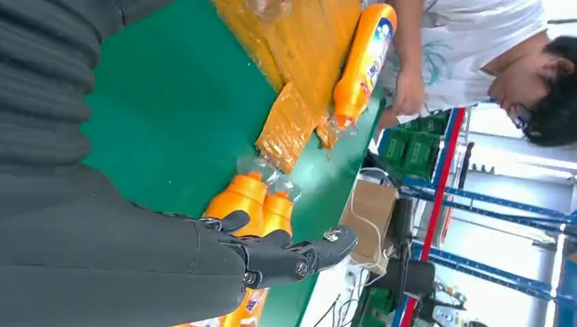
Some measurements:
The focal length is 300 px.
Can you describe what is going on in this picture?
A black robotic hand on a dark grey arm reaches over a green surface with orange bottles and shiny orange packets, while a person in a white shirt stands on the far side.
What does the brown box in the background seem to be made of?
Cardboard
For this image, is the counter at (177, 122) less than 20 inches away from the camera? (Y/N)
Y
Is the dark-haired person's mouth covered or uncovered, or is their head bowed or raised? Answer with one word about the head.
Bowed
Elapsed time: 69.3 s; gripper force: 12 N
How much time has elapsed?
The elapsed time is 69.3 s.
